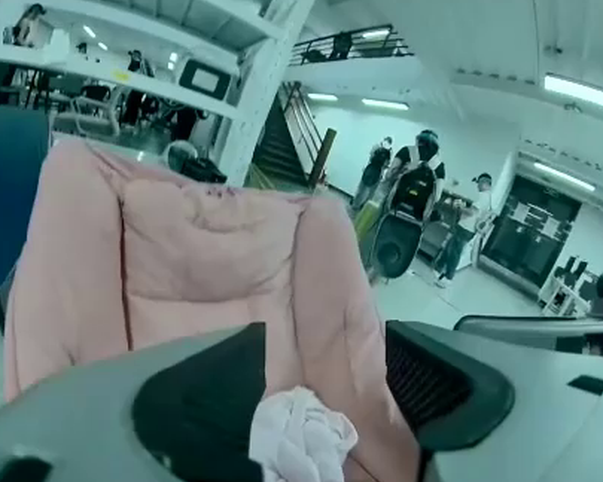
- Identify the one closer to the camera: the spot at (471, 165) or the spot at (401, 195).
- the spot at (401, 195)
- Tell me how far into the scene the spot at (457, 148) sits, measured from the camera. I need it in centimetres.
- about 302 centimeters
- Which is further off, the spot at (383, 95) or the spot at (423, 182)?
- the spot at (383, 95)
